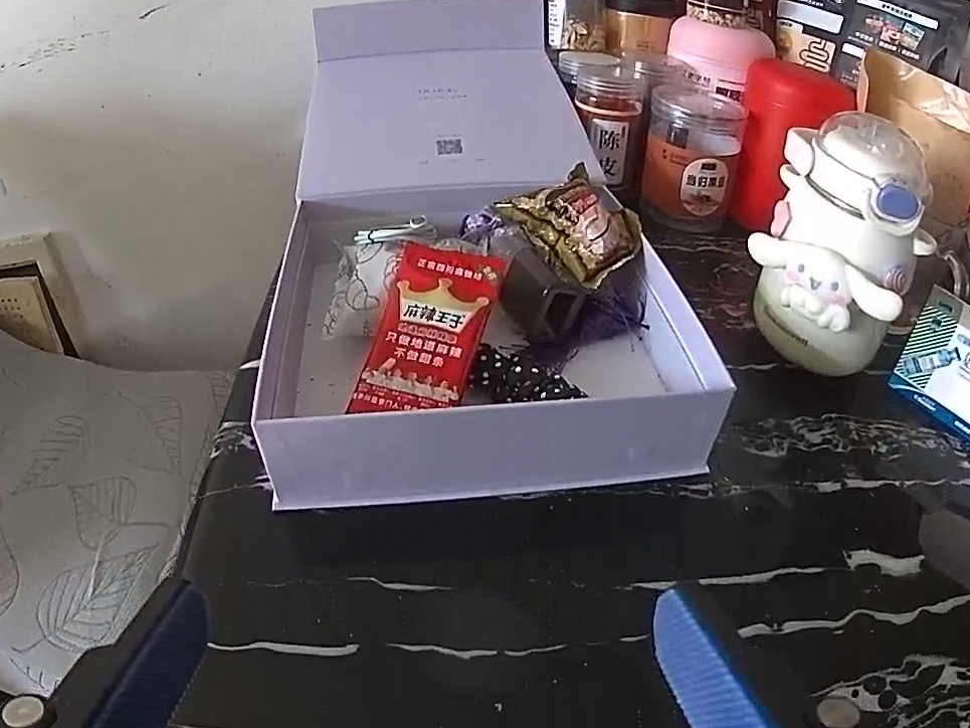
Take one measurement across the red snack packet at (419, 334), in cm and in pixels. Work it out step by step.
True span ≈ 5.5 cm
Endpoints: (379, 320), (475, 354)
Apparent span = sqrt((475 - 379)^2 + (354 - 320)^2) = 102 px
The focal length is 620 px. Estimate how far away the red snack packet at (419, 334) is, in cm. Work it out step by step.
Depth = focal length * true span / apparent span = 620 * 5.5 / 102 = 33.4 cm
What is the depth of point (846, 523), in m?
0.274
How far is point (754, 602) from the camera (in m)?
0.249
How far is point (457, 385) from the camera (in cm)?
31.5
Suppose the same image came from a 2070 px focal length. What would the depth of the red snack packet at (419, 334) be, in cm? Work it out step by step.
Depth = focal length * true span / apparent span = 2070 * 5.5 / 102 = 111.6 cm
